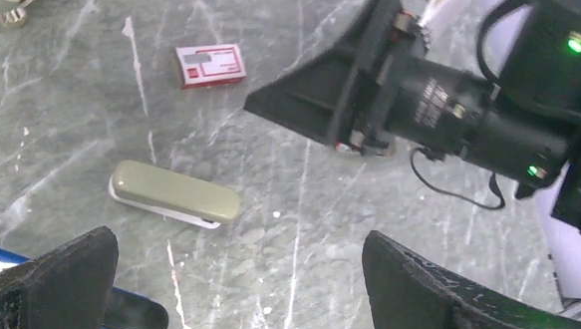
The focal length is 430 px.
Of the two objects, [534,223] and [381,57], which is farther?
[534,223]

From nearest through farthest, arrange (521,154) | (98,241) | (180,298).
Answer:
(98,241) → (521,154) → (180,298)

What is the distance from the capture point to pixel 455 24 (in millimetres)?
713

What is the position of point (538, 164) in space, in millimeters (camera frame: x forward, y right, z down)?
(275, 151, 0)

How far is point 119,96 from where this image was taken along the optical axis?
37.8cm

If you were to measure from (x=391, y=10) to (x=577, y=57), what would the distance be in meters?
0.100

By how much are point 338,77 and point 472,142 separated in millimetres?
96

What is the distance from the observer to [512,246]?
2.142 feet

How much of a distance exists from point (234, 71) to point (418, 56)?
19.6 centimetres

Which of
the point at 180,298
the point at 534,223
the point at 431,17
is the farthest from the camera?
the point at 534,223

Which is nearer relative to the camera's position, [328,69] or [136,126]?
[328,69]

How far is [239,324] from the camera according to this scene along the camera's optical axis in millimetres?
388

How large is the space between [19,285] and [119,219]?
0.927ft

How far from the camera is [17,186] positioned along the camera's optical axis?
0.315 meters

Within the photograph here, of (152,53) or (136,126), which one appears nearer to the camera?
(136,126)

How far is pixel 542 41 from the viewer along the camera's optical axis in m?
0.234

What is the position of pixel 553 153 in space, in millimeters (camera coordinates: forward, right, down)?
(269, 156, -6)

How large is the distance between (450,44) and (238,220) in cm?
47.0

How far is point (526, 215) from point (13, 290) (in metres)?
0.746

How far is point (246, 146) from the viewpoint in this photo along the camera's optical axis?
1.444 ft

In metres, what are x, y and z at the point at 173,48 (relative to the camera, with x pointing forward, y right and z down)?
(0.421, -0.115, -0.114)

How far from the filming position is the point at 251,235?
16.46 inches

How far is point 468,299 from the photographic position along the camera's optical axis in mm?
87
